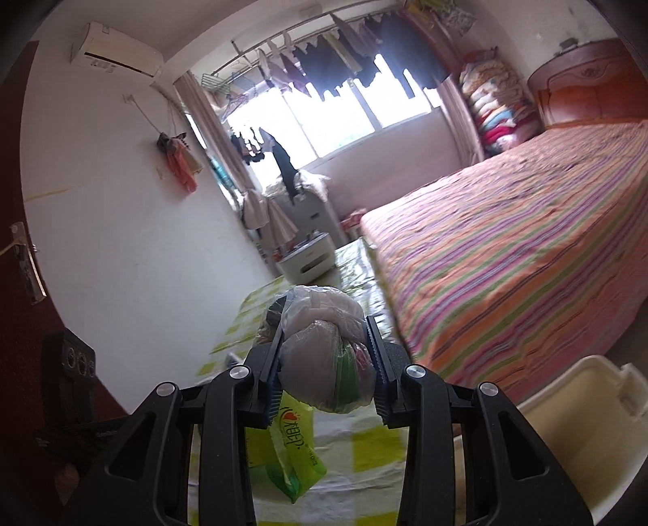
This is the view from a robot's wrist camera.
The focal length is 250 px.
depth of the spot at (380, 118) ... 8.0 ft
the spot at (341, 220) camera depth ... 8.9 ft
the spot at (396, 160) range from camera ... 8.4 ft
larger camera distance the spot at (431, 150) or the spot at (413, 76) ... The spot at (431, 150)
